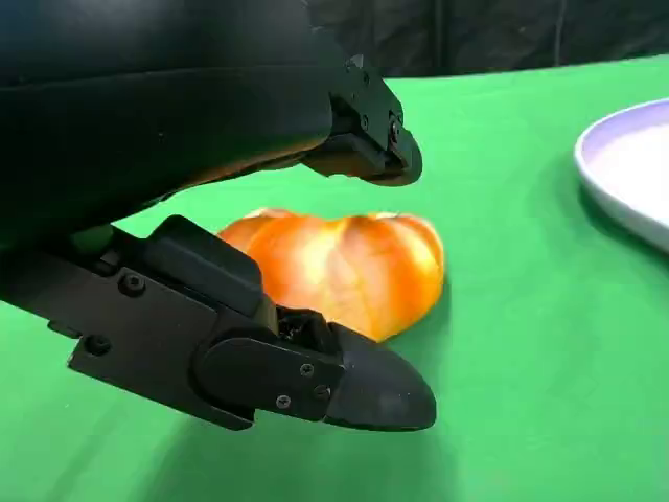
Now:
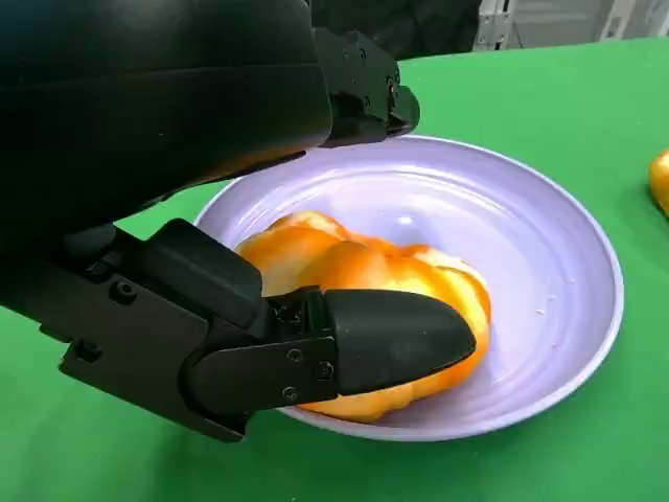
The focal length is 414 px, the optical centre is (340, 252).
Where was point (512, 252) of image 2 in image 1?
out of view
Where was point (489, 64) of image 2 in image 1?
out of view
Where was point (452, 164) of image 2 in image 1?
out of view
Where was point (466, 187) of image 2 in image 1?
out of view
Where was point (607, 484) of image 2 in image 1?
out of view
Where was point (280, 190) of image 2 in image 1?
[636, 137]
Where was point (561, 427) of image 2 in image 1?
out of view
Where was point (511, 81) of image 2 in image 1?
out of view
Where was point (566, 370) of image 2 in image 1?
out of view
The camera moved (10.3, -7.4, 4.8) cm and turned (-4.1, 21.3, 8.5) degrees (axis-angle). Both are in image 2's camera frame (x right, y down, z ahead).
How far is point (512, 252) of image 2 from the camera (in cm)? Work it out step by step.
Match in image 1: out of view, so can't triangulate
Depth by eye: about 21.0 cm
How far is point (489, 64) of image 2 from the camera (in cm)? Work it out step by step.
Match in image 1: out of view, so can't triangulate
Depth by eye: about 45.1 cm
